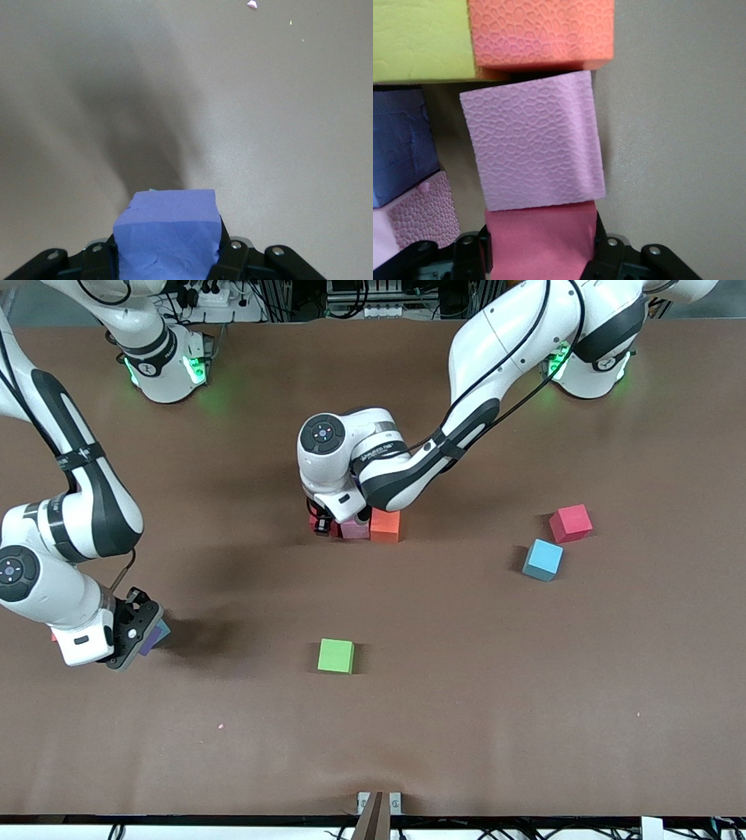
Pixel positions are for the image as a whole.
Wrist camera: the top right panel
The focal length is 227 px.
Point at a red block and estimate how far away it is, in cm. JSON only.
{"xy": [539, 241], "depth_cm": 12.3}
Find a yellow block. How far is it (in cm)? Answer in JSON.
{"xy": [420, 38], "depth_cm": 9.9}
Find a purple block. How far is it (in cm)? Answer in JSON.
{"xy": [535, 143], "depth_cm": 10.3}
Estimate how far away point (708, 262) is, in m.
0.19
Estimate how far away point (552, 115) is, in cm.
9.9
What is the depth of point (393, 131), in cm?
13.5
